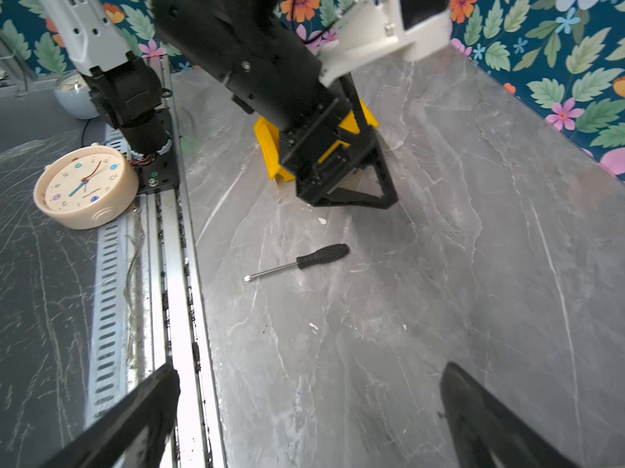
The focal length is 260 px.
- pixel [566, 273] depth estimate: 382 mm
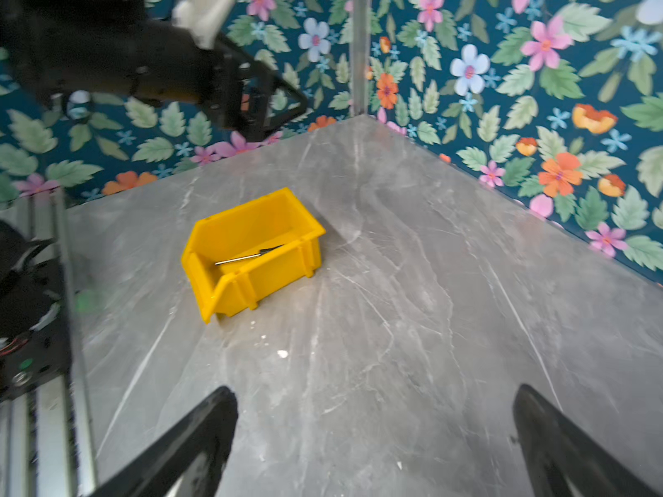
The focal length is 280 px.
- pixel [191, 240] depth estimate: 427 mm
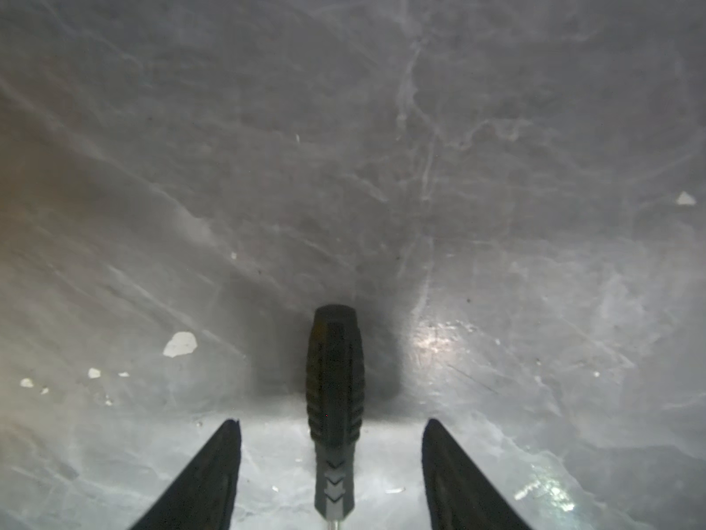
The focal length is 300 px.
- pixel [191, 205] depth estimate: 93 mm
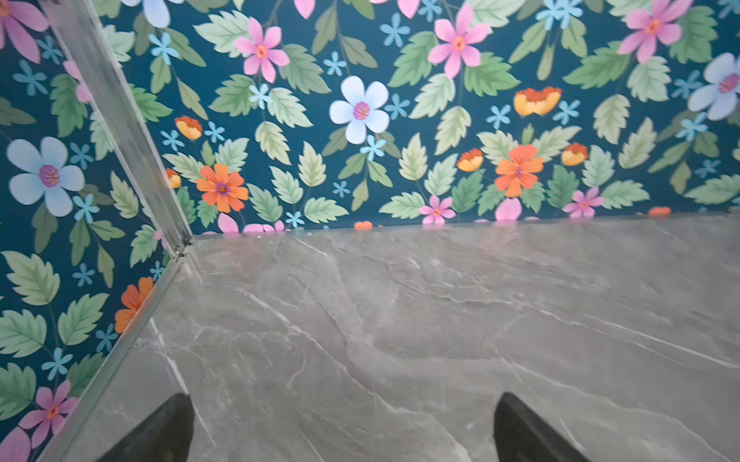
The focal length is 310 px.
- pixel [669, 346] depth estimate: 354 mm
